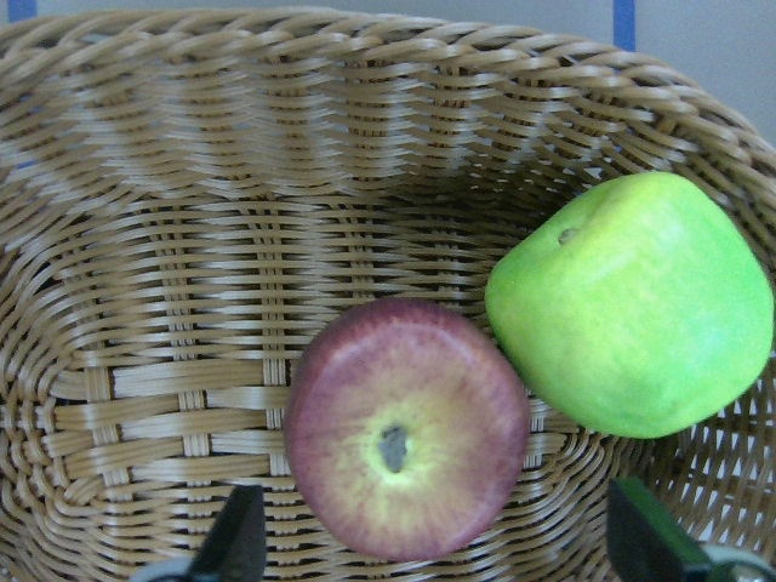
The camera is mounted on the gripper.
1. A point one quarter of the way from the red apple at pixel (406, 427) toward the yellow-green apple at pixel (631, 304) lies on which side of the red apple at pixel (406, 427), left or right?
Right.
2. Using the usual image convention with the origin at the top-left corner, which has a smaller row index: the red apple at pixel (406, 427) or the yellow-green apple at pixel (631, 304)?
The yellow-green apple.
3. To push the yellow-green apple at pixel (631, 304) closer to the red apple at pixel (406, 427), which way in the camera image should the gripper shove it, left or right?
Left.
